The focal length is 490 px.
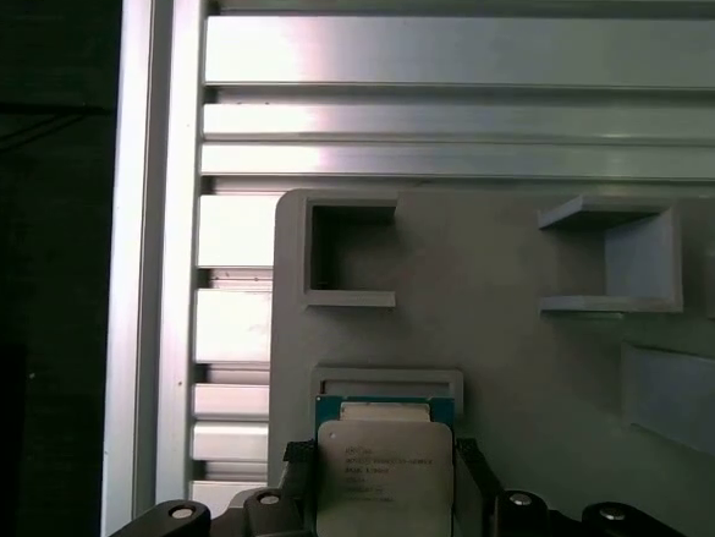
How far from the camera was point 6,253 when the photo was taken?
1.058 m

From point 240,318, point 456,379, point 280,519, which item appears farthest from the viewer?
point 240,318

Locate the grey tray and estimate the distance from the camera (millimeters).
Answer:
(515,376), 194 millimeters

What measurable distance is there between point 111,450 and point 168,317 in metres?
0.060

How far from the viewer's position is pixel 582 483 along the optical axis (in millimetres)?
192

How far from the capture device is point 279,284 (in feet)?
0.652

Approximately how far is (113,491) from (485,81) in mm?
234

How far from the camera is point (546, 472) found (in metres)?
0.192

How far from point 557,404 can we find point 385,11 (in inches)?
7.18

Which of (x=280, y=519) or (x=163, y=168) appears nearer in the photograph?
(x=280, y=519)

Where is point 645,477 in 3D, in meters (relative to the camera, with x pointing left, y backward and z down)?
(-0.115, -0.192, 0.083)

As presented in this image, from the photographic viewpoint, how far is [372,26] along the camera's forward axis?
21.1cm

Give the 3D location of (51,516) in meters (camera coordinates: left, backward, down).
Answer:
(0.649, -1.012, 0.527)

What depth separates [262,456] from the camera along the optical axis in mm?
200

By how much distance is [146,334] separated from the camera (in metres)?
0.205

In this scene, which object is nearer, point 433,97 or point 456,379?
point 456,379

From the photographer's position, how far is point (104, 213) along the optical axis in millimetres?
1061

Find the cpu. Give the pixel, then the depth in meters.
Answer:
(385, 480), 0.149 meters

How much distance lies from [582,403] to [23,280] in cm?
119.1
